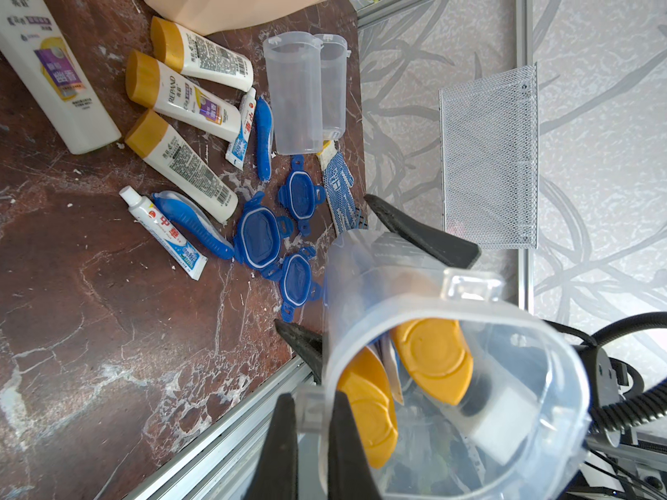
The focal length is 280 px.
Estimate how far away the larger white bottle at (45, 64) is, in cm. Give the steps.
Real size ≈ 3.8 cm
Edges: (22, 81), (70, 47)
Apparent size = √((70 - 22)² + (81 - 47)²) = 59 px
Depth = focal length · real size / apparent size = 280 · 3.8 / 59 = 18.0 cm
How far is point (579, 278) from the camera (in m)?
0.643
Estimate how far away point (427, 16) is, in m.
0.733
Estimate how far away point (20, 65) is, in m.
0.182
